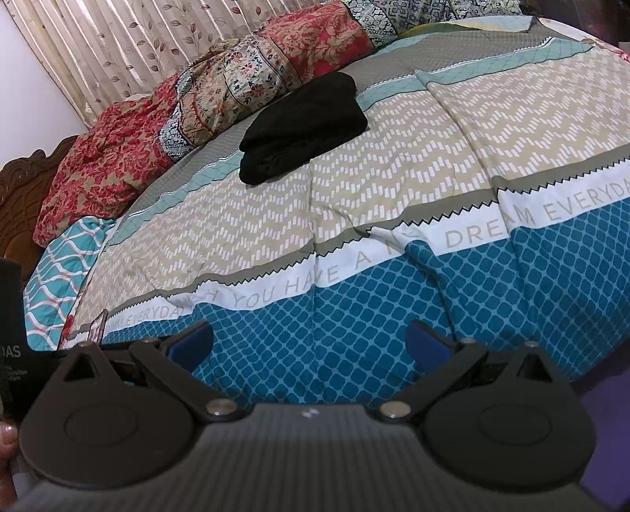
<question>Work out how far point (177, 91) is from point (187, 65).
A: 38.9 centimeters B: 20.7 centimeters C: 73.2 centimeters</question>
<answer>A: 38.9 centimeters</answer>
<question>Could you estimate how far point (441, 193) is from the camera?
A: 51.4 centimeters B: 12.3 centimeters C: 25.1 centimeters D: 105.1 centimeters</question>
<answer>C: 25.1 centimeters</answer>
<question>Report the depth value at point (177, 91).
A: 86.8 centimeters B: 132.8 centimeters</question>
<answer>A: 86.8 centimeters</answer>
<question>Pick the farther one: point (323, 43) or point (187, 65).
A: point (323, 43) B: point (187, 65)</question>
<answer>B: point (187, 65)</answer>
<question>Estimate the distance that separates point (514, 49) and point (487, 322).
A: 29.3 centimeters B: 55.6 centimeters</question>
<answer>B: 55.6 centimeters</answer>
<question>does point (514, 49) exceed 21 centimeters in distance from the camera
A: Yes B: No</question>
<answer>A: Yes</answer>
